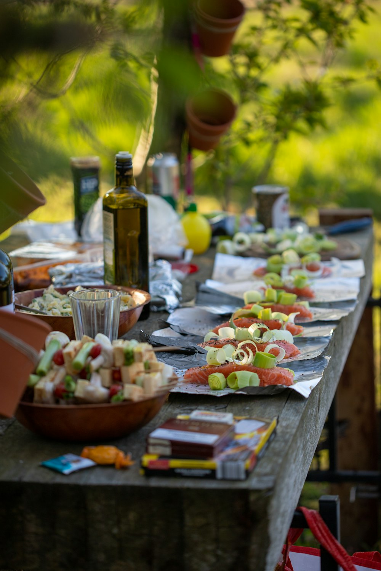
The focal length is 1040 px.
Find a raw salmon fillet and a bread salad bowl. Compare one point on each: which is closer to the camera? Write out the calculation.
Raw salmon fillet: at (233, 367), depth ~ 177.0 cm
Bread salad bowl: at (93, 388), depth ~ 152.3 cm
Compare the depths: 152.3 < 177.0
Answer: bread salad bowl
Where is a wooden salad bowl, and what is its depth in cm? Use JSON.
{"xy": [90, 417], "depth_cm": 152.6}
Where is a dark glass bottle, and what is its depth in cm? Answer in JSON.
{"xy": [125, 230], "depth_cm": 213.3}
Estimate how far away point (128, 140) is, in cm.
123.5
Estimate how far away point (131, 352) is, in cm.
154.2
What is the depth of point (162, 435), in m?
1.485
